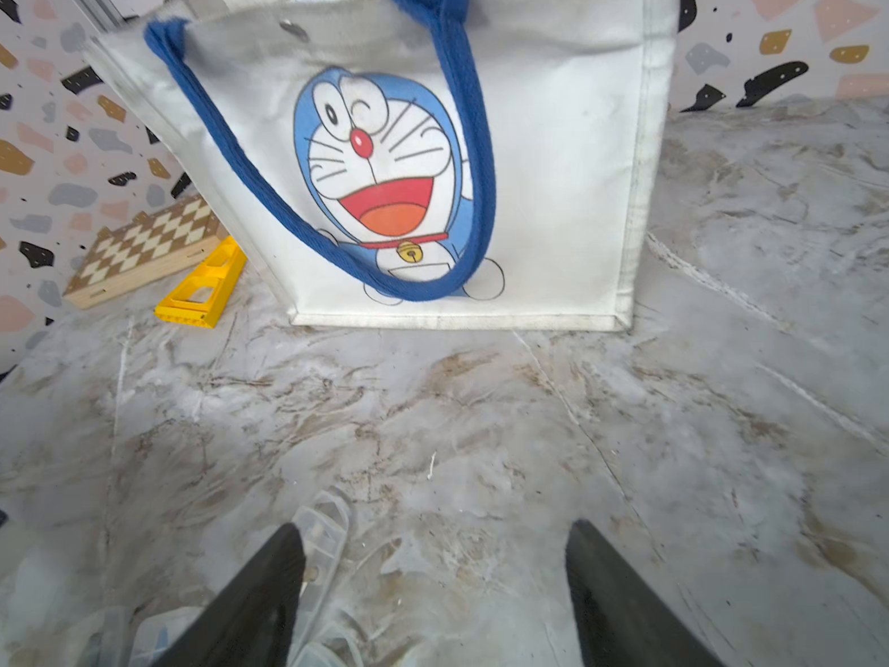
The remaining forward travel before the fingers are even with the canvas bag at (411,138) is 17.9cm.
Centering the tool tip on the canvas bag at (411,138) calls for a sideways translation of 1.6cm to the left.
